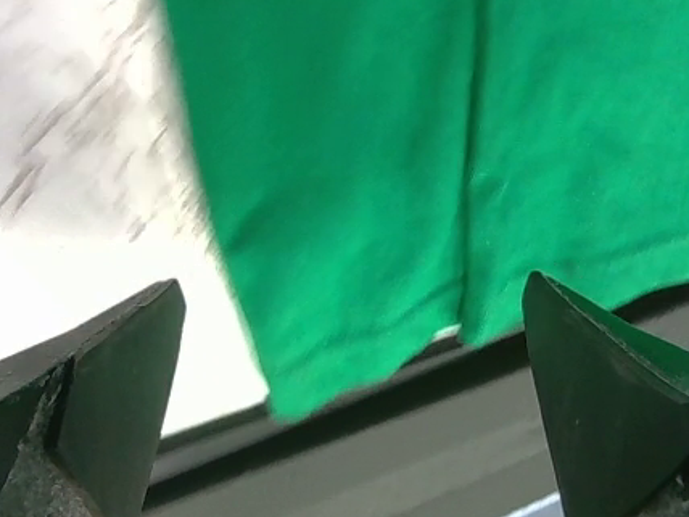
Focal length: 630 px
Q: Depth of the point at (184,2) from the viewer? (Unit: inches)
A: 5.0 in or so.
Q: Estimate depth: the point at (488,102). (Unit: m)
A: Roughly 0.163 m.
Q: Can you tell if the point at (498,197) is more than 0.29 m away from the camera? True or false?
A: False
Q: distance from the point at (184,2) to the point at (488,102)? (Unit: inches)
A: Approximately 3.2 in.
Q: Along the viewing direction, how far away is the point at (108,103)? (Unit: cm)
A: That's 13.5 cm.
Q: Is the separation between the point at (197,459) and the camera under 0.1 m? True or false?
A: False
